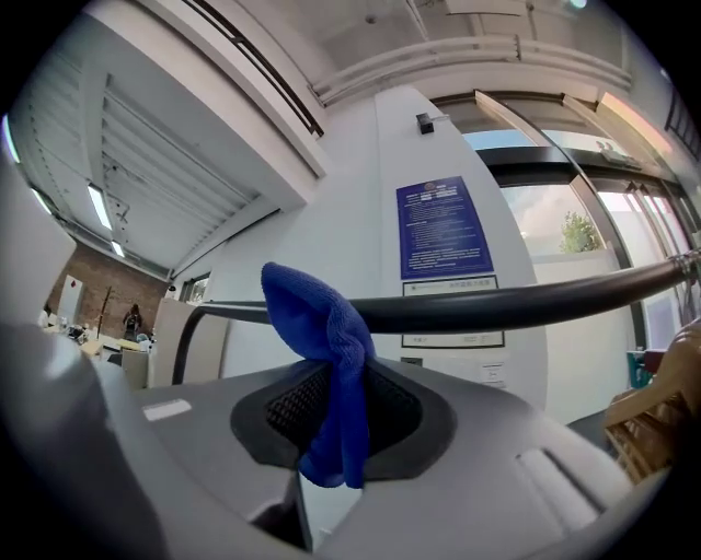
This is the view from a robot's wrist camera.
checking depth order, pixel [321, 307] or pixel [438, 151] nearer the camera? Answer in JSON.
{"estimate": "pixel [321, 307]"}
checking depth order, the cloth at [349, 377] or pixel [383, 291] nearer the camera? Answer in JSON.
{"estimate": "cloth at [349, 377]"}
checking depth order, pixel [483, 284] or pixel [319, 296] nearer the camera? Answer in JSON.
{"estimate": "pixel [319, 296]"}
